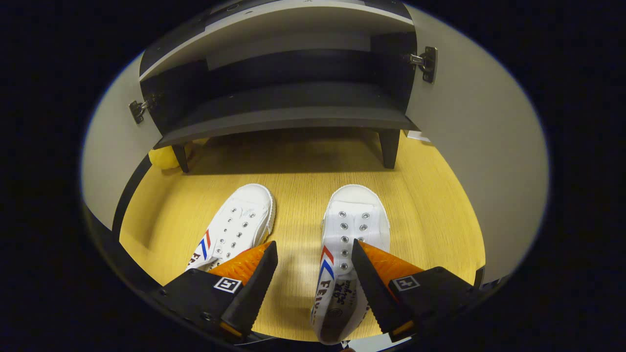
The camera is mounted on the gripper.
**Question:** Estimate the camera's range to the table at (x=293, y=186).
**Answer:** 0.273 meters

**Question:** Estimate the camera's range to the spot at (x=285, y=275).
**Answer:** 0.175 meters

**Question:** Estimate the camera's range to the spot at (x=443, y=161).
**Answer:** 0.285 meters

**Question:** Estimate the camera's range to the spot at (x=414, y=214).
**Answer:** 0.218 meters

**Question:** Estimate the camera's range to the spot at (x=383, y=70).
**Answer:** 0.239 meters

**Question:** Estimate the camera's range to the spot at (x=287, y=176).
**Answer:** 0.287 meters

